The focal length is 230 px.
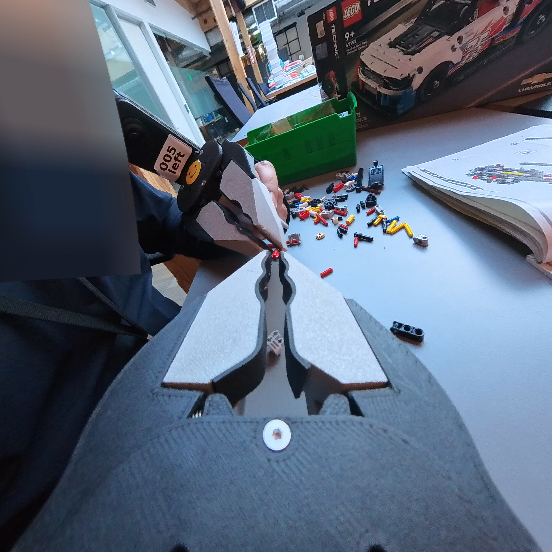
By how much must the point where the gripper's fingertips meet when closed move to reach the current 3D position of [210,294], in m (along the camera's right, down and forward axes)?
(-0.027, 0.022, -0.056)

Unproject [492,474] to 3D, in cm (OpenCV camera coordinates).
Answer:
(11.1, 10.1, 11.8)

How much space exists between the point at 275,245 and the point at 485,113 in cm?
58.3

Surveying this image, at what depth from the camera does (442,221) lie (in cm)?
26.8

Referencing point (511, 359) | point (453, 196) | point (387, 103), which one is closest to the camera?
point (511, 359)

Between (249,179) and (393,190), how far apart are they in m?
0.275

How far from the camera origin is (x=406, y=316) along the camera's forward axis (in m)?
0.197

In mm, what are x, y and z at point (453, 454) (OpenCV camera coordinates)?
(39, 39, 50)

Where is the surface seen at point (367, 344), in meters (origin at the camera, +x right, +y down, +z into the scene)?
(0.030, 0.022, 0.076)

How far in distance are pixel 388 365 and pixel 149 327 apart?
0.311 meters

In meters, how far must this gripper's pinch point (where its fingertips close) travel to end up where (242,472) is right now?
0.120

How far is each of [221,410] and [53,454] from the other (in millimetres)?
263

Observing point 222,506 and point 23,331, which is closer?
point 222,506

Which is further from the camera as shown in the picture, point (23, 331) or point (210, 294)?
point (23, 331)

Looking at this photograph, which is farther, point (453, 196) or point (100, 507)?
point (453, 196)

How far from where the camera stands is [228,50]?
406.0 cm

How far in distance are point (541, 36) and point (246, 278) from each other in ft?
2.242

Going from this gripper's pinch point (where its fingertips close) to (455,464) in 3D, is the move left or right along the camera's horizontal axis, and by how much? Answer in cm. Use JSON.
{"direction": "right", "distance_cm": 3.8}

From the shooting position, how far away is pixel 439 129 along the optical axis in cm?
46.9

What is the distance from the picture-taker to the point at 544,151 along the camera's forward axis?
289 mm

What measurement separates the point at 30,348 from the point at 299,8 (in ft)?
24.528

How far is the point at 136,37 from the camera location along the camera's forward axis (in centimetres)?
345.7

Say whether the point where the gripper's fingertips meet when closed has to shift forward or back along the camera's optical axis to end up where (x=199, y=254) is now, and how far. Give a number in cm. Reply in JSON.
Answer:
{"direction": "forward", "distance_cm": 24.5}

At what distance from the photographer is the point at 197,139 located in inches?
185.02

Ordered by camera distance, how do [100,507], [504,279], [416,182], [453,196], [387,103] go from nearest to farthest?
[100,507]
[504,279]
[453,196]
[416,182]
[387,103]

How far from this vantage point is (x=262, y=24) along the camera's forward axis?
11.394 ft

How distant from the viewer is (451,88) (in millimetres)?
493
